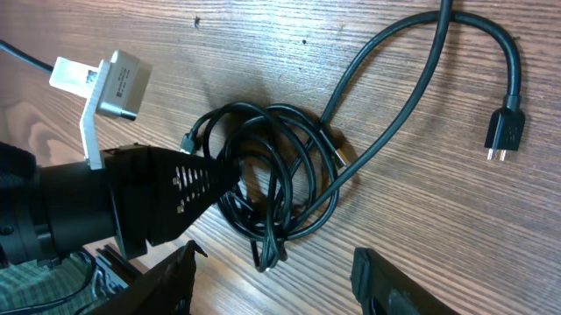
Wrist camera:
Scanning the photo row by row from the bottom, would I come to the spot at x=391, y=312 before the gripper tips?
Yes.
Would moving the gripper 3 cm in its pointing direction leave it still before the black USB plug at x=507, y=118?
Yes.
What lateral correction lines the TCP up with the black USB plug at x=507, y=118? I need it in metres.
0.117 m right.
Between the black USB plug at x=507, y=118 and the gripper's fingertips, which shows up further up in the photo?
The black USB plug at x=507, y=118.
